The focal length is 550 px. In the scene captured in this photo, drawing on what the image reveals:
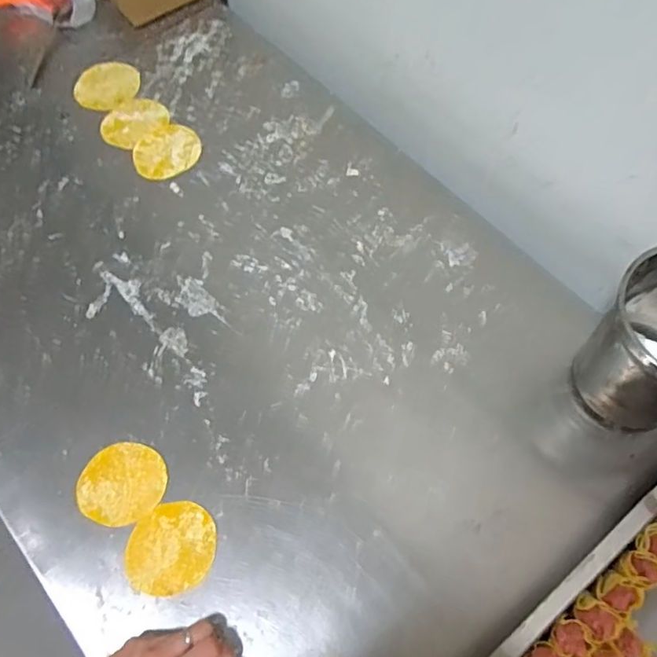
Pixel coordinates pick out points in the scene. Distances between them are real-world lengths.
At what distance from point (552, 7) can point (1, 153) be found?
2.162ft

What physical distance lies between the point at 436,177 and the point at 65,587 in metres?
0.599

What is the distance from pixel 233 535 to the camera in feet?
1.609

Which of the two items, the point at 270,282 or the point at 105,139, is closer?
the point at 270,282

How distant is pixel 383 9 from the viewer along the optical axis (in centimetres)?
72.3

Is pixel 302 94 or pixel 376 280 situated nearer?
pixel 376 280

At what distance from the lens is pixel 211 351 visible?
1.936ft

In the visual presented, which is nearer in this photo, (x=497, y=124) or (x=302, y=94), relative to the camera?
(x=497, y=124)

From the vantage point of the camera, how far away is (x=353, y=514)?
503 mm

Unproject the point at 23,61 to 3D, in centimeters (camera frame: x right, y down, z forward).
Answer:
(-42.8, -36.5, 81.9)

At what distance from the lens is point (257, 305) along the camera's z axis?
618mm

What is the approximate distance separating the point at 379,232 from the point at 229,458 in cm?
31.4

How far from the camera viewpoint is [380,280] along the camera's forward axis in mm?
631

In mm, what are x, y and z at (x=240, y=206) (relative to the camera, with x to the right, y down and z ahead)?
(-107, -141, 688)

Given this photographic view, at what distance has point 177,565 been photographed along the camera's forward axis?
0.477 m

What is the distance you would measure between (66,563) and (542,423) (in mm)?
482

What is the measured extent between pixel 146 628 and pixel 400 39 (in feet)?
2.293

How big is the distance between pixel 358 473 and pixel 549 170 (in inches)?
14.73

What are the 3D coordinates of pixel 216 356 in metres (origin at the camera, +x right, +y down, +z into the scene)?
(-0.121, 0.033, 0.586)

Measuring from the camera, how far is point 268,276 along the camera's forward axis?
63.6cm

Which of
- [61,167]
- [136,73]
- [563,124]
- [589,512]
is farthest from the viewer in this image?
[136,73]

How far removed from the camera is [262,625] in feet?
1.490

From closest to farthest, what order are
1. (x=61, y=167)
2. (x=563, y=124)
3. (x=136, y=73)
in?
(x=563, y=124) < (x=61, y=167) < (x=136, y=73)
